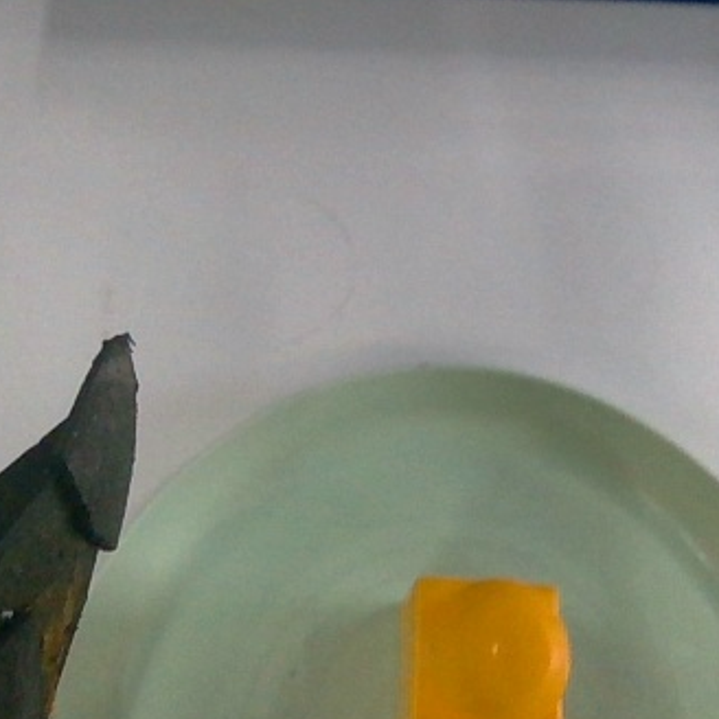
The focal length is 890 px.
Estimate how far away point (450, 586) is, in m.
0.177
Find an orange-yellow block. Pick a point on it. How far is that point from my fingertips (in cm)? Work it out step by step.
Where the fingertips would meet: pixel (487, 439), depth ≈ 10.0 cm
Orange-yellow block: pixel (485, 638), depth ≈ 16.7 cm
Forward = object depth − fingertip depth = 16.7 − 10.0 = 6.7 cm
Right of the fingertips ≈ 0.5 cm
Down from the fingertips ≈ 5.4 cm
Total distance = √(forward² + right² + down²) = √(6.7² + 0.5² + 5.4²) = 8.6 cm
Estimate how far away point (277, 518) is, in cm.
22.6
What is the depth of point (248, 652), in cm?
21.0
